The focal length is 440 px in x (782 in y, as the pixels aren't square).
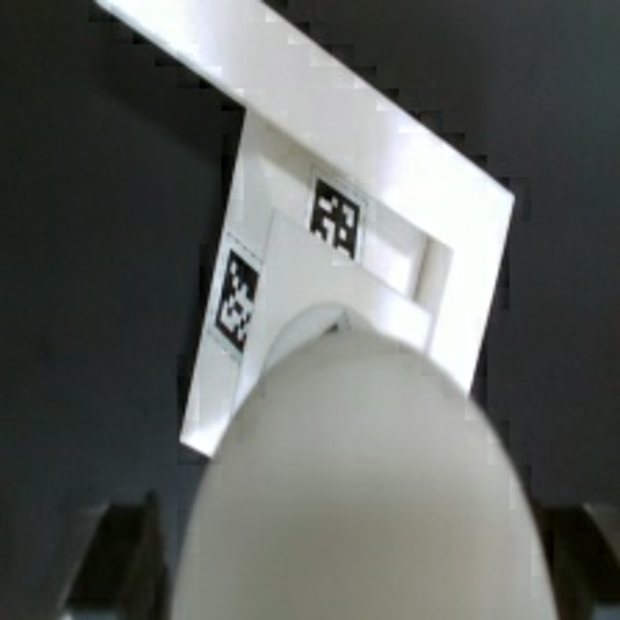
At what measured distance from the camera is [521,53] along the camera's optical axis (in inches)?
8.03

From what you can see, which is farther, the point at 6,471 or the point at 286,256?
the point at 6,471

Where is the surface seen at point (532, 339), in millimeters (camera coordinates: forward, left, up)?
(220, -109, -10)

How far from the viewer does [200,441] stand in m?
0.192

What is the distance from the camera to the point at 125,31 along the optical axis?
18.2cm

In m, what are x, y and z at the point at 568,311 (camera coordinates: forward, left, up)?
(0.221, -0.128, -0.002)

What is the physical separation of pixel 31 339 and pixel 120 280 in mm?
40

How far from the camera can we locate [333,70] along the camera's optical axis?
0.165 metres

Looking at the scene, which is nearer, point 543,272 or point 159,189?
point 159,189

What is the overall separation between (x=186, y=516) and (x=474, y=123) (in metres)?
0.170

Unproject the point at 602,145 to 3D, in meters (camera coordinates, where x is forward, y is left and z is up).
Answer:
(0.214, -0.140, 0.044)

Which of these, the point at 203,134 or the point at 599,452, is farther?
the point at 599,452

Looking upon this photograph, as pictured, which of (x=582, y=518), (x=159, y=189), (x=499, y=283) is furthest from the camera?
(x=499, y=283)

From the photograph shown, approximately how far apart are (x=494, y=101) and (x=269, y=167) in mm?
107

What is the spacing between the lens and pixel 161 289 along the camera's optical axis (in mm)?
195

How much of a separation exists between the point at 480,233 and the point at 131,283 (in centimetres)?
15.0

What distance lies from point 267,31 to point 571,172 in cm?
15.3

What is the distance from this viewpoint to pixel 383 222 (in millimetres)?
194

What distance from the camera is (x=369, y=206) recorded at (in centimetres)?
19.3

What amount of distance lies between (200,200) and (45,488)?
3.97 inches

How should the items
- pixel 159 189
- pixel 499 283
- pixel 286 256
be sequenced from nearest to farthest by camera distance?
pixel 286 256
pixel 159 189
pixel 499 283

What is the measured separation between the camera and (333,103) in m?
0.167

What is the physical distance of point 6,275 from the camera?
7.31 inches
